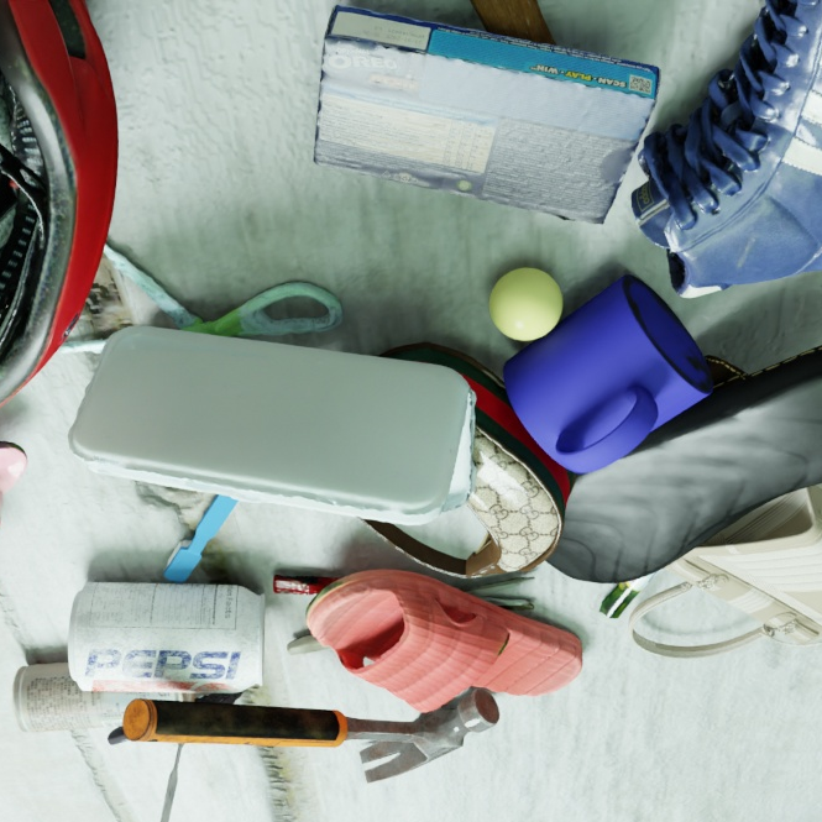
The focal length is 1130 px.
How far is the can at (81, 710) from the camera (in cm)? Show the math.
Opposite edges: (13, 697), (190, 697)
True size across the line of sight ≈ 14.0 cm
Size in pixels = 190 - 13 = 177 px
Depth = focal length × true size / size in pixels = 1130 × 14.0 / 177 = 89.4 cm
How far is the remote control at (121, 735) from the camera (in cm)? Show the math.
Opposite edges: (107, 740), (243, 693)
True size across the line of sight ≈ 11.9 cm
Size in pixels = √((243 - 107)² + (740 - 693)²) = 144 px
Depth = focal length × true size / size in pixels = 1130 × 11.9 / 144 = 93.4 cm
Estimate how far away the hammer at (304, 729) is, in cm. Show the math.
Opposite edges: (112, 736), (498, 722)
True size across the line of sight ≈ 29.6 cm
Size in pixels = √((498 - 112)² + (736 - 722)²) = 386 px
Depth = focal length × true size / size in pixels = 1130 × 29.6 / 386 = 86.7 cm
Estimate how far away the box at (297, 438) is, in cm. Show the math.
Opposite edges: (84, 392), (472, 453)
True size across the line of sight ≈ 22.3 cm
Size in pixels = √((472 - 84)² + (453 - 392)²) = 393 px
Depth = focal length × true size / size in pixels = 1130 × 22.3 / 393 = 64.1 cm
